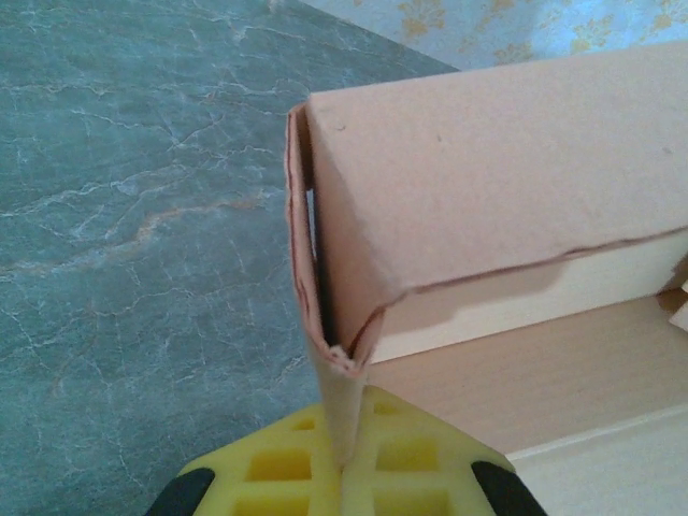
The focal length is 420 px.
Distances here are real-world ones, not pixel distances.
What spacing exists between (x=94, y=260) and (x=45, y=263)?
0.78 inches

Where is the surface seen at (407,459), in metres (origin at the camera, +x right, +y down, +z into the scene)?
(0.012, 0.034, 0.071)

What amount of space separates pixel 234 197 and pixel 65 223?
0.305 feet

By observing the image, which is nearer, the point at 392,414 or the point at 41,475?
the point at 392,414

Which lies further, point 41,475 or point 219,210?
point 219,210

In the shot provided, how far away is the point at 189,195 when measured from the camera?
24.9cm

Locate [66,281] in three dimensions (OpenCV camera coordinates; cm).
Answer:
(-12.7, 1.0, 19.6)

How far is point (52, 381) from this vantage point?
17.6cm

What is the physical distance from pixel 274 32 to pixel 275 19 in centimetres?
2.0

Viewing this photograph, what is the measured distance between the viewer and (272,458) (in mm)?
71

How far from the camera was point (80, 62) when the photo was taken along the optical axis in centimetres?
25.4

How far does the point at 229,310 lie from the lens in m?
0.229

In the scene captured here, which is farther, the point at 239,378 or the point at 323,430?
the point at 239,378

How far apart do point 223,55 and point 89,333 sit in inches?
9.01

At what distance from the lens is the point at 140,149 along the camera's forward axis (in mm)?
247

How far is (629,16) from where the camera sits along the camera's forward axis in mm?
487

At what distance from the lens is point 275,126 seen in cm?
31.1

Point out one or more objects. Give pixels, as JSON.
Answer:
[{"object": "box", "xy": [483, 182]}]
